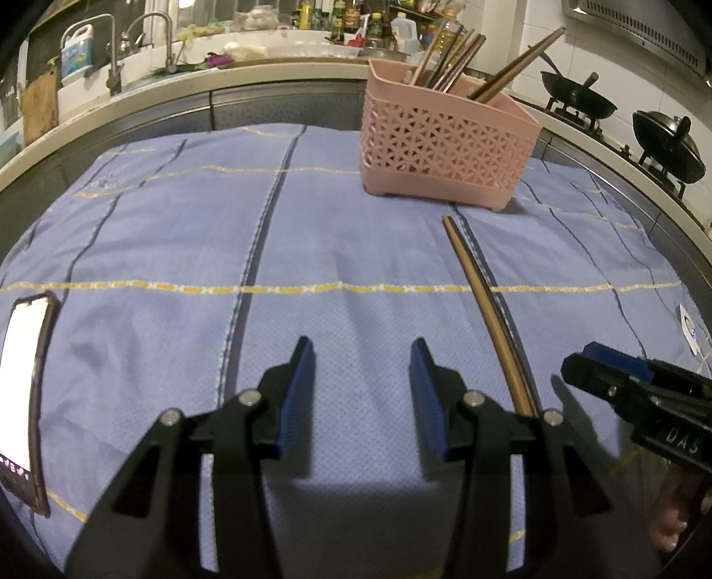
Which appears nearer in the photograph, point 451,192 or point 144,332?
point 144,332

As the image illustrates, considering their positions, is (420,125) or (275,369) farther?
(420,125)

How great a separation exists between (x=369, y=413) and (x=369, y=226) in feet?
0.445

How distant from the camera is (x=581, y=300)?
0.595 feet

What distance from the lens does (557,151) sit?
0.532 metres

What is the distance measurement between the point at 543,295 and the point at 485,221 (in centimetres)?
9.3

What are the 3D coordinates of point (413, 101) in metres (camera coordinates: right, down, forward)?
(0.043, -0.142, 0.171)

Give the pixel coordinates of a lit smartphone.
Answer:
(21, 393)

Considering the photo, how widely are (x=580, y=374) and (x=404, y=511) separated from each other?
0.381 feet

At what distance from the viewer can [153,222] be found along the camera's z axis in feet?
0.577

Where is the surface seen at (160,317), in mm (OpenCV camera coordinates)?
(-111, 17, 128)

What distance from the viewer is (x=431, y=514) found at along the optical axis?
3.40 inches

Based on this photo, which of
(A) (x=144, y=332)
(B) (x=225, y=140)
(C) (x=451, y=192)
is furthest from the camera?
(B) (x=225, y=140)

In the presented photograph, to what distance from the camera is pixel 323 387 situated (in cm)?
12.1

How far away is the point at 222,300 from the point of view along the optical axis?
0.142 metres

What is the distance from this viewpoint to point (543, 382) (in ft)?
0.435

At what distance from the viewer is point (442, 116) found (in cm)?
18.0

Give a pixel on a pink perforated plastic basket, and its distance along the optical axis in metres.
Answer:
[447,151], 0.203 metres

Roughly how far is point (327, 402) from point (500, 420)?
0.248 feet
